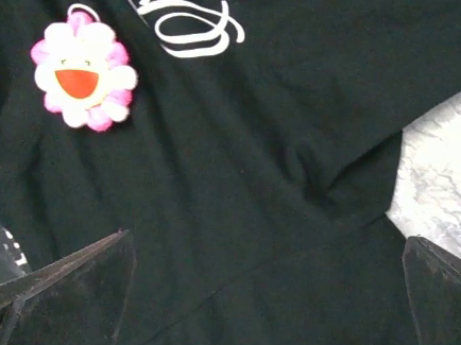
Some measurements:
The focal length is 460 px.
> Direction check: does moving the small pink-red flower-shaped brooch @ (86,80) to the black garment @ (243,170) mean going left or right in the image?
right
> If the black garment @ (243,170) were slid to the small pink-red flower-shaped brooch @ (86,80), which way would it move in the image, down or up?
up
